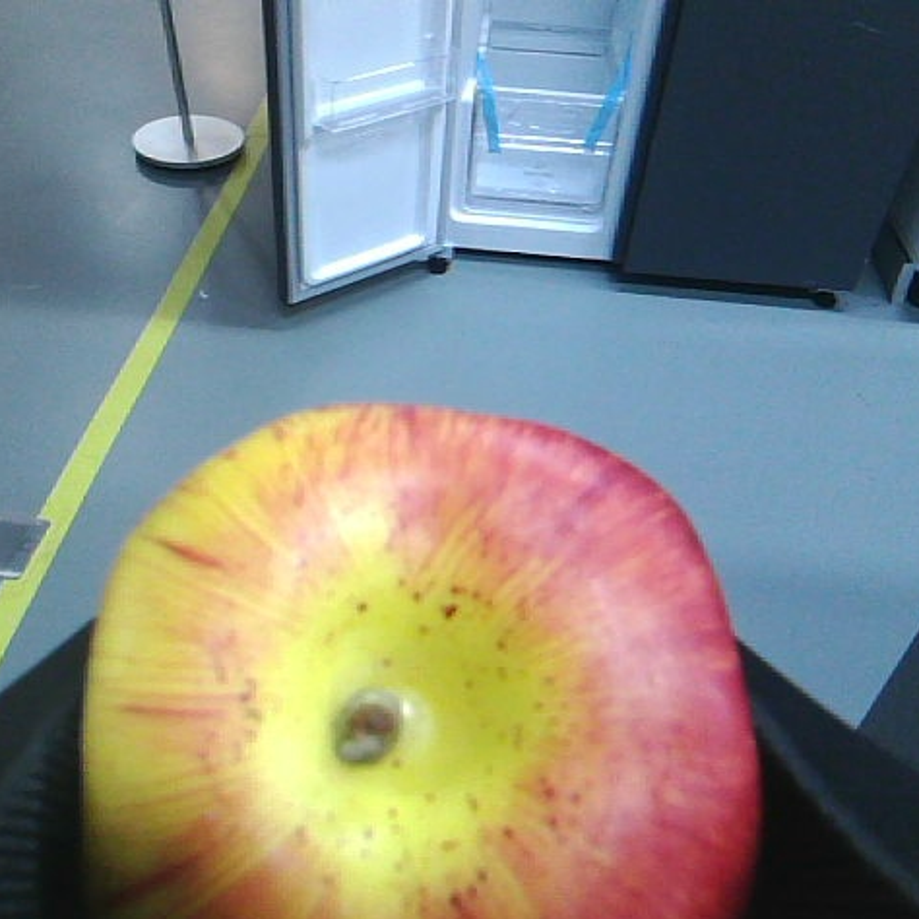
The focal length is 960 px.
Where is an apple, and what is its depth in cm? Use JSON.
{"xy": [417, 667], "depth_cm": 8.6}
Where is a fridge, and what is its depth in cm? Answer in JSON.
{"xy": [439, 126], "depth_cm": 184.9}
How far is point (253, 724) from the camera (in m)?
0.082
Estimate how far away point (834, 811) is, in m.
0.075
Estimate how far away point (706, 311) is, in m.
2.012
